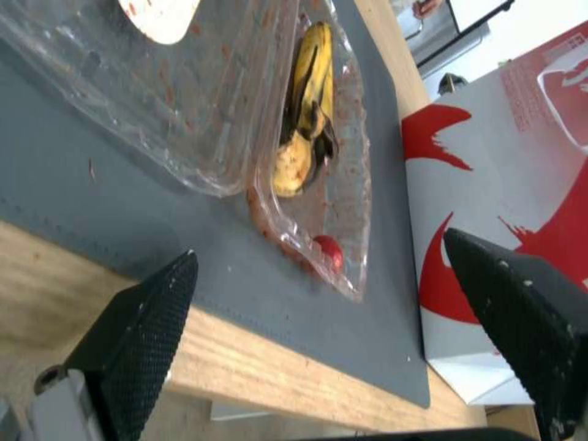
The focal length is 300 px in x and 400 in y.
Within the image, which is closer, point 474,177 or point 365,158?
point 365,158

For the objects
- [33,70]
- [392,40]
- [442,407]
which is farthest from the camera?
[392,40]

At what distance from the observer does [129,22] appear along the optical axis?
0.130 m

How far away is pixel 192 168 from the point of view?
0.454 ft

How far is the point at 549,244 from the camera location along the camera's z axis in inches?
11.18

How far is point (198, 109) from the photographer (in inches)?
5.89

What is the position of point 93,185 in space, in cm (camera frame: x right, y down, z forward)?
(-7.1, -1.0, 10.5)

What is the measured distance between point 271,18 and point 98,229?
0.147m

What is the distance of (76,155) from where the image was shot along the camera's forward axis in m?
0.102

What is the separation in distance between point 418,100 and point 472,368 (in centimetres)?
50.0

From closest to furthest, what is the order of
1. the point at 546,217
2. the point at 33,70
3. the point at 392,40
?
the point at 33,70 → the point at 546,217 → the point at 392,40

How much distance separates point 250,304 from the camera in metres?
0.149

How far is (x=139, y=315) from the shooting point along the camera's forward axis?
0.081 metres

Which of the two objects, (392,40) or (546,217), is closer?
(546,217)

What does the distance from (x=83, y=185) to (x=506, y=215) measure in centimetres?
37.0

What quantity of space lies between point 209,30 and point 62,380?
150mm

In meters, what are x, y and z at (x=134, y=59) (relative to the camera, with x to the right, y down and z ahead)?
(-0.069, -0.053, 0.129)

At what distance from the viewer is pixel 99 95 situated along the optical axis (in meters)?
0.112

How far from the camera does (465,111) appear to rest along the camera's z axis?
0.404 m

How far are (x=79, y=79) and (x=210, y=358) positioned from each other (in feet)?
0.310

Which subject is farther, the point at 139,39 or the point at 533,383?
the point at 139,39

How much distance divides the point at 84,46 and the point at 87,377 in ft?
0.314

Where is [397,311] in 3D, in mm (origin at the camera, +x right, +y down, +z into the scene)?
(104, 66, 298)
